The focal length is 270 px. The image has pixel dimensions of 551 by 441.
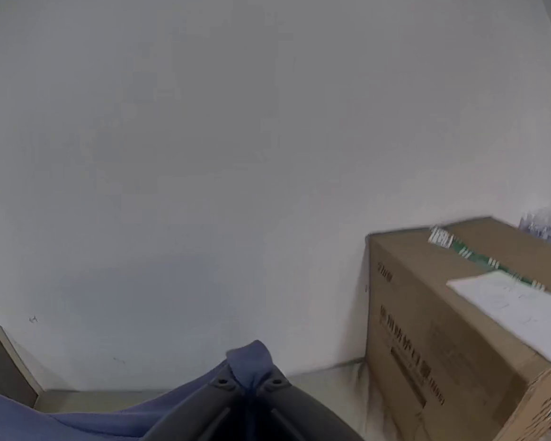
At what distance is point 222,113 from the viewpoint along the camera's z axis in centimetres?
67.9

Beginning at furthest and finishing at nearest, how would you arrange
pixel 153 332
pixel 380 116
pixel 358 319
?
1. pixel 358 319
2. pixel 153 332
3. pixel 380 116

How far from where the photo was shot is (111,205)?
27.00 inches

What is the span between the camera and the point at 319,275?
2.722 ft

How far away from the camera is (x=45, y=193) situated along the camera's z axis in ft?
2.090

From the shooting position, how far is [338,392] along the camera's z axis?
2.556 ft

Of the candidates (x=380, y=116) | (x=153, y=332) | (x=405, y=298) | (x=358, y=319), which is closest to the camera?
(x=405, y=298)

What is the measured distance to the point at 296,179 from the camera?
0.749 meters

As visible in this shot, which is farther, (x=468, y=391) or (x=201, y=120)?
(x=201, y=120)

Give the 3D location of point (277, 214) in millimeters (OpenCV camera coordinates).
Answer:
(5, -16, 764)

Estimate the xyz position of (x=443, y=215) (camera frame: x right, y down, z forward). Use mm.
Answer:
(588, -32, 835)

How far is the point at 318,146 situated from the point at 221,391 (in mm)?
721

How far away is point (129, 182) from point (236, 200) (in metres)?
0.310

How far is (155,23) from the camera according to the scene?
586mm

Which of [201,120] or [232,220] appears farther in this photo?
[232,220]

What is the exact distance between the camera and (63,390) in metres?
0.795

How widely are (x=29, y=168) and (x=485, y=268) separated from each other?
132.5 centimetres

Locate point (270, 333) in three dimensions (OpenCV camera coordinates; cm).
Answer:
(-1.2, 38.1, 85.7)

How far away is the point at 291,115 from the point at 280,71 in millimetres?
128

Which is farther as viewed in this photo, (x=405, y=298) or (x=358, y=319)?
(x=358, y=319)

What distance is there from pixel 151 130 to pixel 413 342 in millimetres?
875

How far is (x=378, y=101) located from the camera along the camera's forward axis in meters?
0.722

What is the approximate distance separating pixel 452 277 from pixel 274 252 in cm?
48.6
